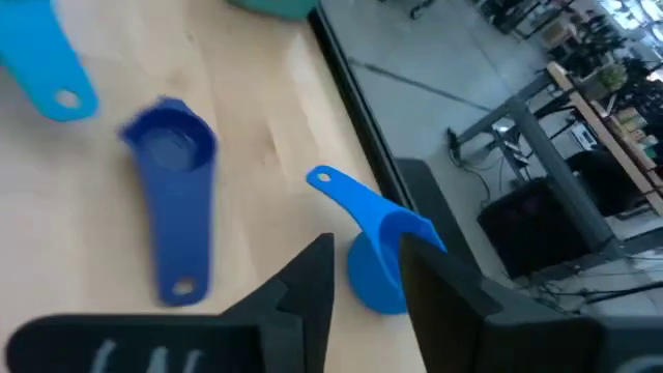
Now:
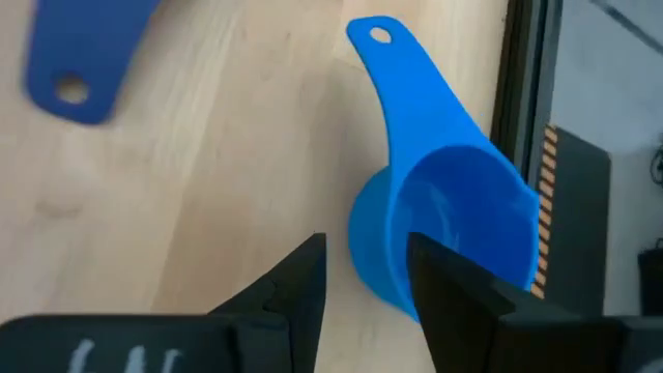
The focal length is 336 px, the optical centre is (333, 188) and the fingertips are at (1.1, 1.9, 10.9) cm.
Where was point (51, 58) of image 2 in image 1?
[170, 272]
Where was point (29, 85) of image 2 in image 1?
[161, 295]
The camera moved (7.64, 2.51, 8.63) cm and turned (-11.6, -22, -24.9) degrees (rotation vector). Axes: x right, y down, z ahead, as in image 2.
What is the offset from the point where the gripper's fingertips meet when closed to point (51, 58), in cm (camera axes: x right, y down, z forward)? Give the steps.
Match in image 1: (170, 272)
Lens distortion: small
With the camera's turn undone = (170, 272) rotated by (11.6, 22, 24.9) degrees = (305, 157)
Shift in x = 305 - 51 = 254 px
Pixels from centre = 305 - 333 = -28 px
Depth = (focal length · move right - pixels from centre · move ahead) / shift = (336 · 7.64 - (-28) · 8.63) / 254 = (2567.04 - (-241.64)) / 254 = 2808.68 / 254 = 11.1 cm
Right of the camera ≈ -9.5 cm
Down from the camera ≈ -4.3 cm
Offset = (right, down, depth) - fingertips = (-9.5, -4.3, 11.1) - (1.1, 1.9, 10.9) = (-10.6, -6.2, 0.2) cm
Between the fingers? no
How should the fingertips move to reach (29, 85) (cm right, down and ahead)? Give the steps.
Match in image 1: (161, 295)
Lens distortion: small
With the camera's turn undone = (161, 295) rotated by (11.6, 22, 24.9) degrees = (291, 172)
Shift in x = 291 - 29 = 262 px
Pixels from centre = 291 - 333 = -42 px
Depth = (focal length · move right - pixels from centre · move ahead) / shift = (336 · 7.64 - (-42) · 8.63) / 262 = (2567.04 - (-362.46)) / 262 = 2929.5 / 262 = 11.2 cm
Right of the camera ≈ -10.3 cm
Down from the camera ≈ -3.5 cm
Offset = (right, down, depth) - fingertips = (-10.3, -3.5, 11.2) - (1.1, 1.9, 10.9) = (-11.4, -5.4, 0.3) cm
Between the fingers? no
